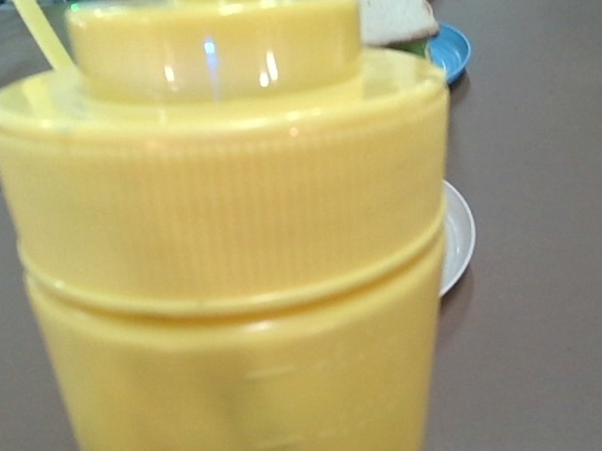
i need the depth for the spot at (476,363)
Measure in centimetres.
36.8
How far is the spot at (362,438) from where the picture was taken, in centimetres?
8.3
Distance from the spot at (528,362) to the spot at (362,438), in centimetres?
32.1
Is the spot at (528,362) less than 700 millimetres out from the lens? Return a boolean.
true
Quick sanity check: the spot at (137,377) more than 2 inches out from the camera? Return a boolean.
true
